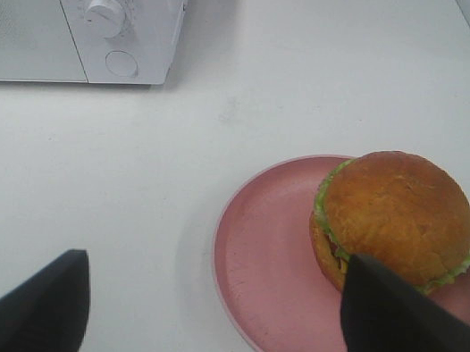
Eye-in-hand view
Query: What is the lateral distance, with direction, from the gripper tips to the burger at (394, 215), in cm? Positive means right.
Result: 12
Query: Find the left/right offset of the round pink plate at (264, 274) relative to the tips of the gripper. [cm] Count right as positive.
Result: 4
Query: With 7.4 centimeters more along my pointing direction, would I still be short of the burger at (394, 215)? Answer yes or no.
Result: yes
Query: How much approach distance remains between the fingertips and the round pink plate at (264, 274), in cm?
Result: 22
